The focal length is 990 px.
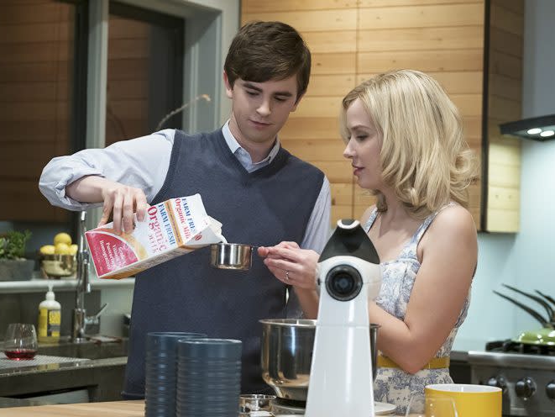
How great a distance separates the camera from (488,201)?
4.04 meters

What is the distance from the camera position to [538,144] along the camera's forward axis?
434 cm

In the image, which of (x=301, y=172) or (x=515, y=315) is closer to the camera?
(x=301, y=172)

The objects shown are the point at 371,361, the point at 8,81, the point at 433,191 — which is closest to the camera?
the point at 371,361

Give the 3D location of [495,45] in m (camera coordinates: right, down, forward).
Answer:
(0.90, -0.67, 4.06)

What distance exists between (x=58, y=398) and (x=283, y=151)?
126 cm

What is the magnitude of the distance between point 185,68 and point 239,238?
2.57m

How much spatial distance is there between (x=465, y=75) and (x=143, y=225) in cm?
252

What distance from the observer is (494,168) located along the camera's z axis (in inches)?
161

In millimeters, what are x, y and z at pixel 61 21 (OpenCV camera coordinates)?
(-920, -796, 4204)

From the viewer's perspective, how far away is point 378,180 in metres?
2.10

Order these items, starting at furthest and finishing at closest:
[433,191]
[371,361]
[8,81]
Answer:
[8,81], [433,191], [371,361]

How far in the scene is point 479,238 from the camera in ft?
14.4

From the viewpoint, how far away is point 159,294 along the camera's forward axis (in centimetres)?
215

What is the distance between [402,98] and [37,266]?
2.49 m

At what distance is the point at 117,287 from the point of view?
4.12m

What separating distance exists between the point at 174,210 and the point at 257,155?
583 mm

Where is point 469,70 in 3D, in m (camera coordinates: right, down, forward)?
(0.78, -0.56, 3.97)

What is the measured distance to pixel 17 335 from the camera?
318 centimetres

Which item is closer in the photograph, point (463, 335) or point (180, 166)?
point (180, 166)

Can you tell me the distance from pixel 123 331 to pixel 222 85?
121 cm

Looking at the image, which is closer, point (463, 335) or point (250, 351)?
point (250, 351)

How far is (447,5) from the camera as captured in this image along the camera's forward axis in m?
4.05
